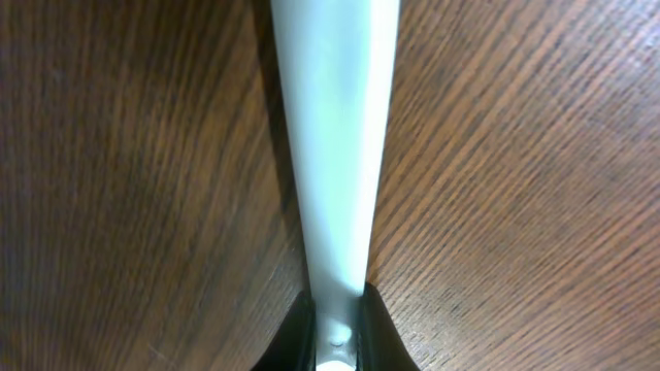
Prompt: what depth is the spot at pixel 585,222 at
Response: 0.077 m

Prompt: In the actual world, the spot at pixel 325,178 is how far from the spot at pixel 540,287?
Response: 0.065 m

Prompt: How far away from the viewer does the spot at pixel 266,311 sit?
Response: 0.104 m

